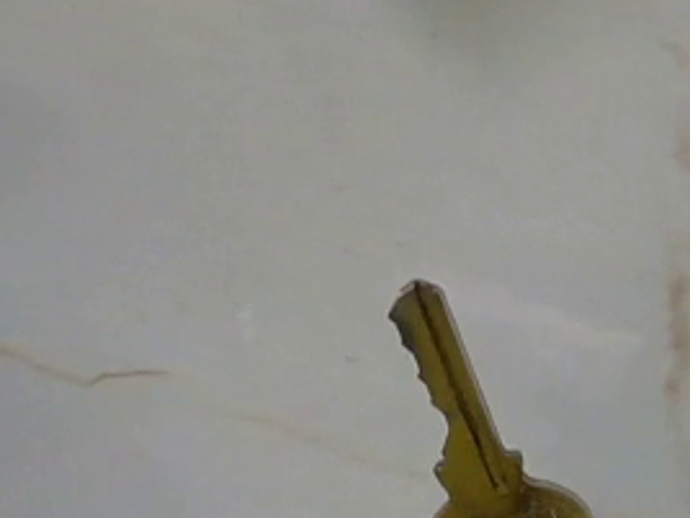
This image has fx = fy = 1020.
Give me the direct distance from the point at (83, 238) to the point at (42, 274). Report lengths in mm. 12
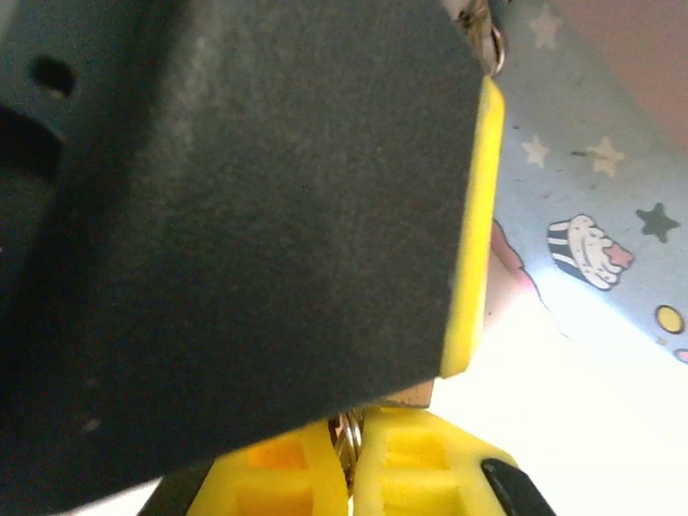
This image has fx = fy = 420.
Give me the direct distance from the key @ (347, 423) to the point at (483, 364). Report lengths in mm. 48
